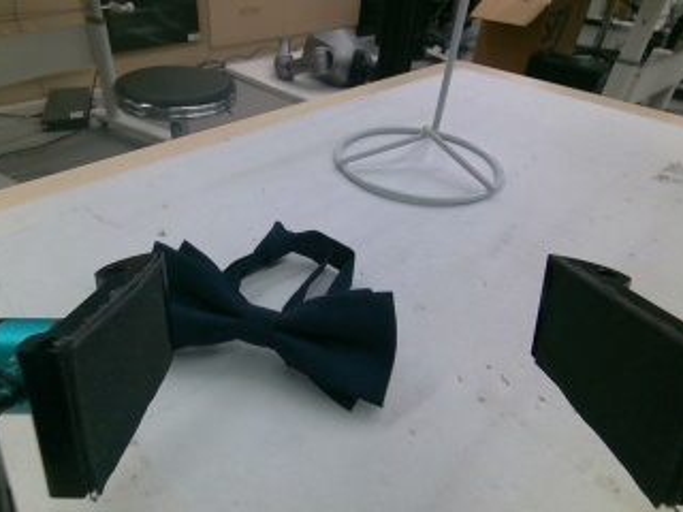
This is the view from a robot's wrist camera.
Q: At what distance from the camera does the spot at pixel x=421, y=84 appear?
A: 57.5 cm
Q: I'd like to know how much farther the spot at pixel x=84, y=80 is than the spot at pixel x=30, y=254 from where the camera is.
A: 188.6 cm
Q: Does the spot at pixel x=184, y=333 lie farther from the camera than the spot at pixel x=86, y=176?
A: No
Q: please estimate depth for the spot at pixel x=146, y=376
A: 8.3 cm
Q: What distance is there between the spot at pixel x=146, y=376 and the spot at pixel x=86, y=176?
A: 35.4 cm
